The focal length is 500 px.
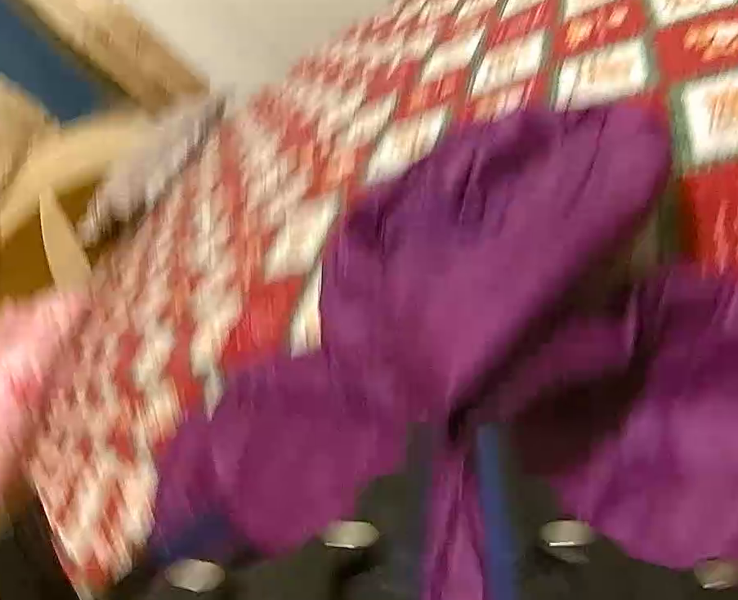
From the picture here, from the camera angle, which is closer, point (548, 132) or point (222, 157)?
point (548, 132)

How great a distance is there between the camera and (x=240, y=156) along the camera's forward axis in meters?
0.860

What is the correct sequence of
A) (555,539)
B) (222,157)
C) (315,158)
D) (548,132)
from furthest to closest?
(222,157) > (315,158) > (548,132) > (555,539)

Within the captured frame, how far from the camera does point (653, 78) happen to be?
290mm

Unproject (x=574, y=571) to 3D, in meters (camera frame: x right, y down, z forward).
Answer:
(0.032, 0.045, 0.069)

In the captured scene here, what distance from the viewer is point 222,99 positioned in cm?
151.0

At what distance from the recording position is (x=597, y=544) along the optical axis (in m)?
0.073

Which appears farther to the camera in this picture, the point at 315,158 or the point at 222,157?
the point at 222,157

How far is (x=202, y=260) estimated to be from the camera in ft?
2.123

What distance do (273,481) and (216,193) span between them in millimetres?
649

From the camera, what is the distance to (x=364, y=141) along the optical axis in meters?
0.529

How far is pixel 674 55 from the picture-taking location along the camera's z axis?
0.288 meters

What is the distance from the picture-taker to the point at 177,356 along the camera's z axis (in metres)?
0.512

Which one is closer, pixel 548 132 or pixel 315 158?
pixel 548 132

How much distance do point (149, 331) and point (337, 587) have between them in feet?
2.042

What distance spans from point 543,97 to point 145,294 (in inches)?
24.80

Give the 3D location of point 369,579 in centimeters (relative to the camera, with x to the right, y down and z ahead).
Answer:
(-0.2, 4.7, 7.5)

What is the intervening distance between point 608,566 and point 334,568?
0.045 meters

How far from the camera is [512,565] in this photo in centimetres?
7.4

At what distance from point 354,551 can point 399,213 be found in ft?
0.862

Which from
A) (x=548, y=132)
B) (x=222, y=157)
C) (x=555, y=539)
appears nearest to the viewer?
(x=555, y=539)

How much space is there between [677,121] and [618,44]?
13.5cm

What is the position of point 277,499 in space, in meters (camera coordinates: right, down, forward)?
(-0.051, 0.103, 0.248)
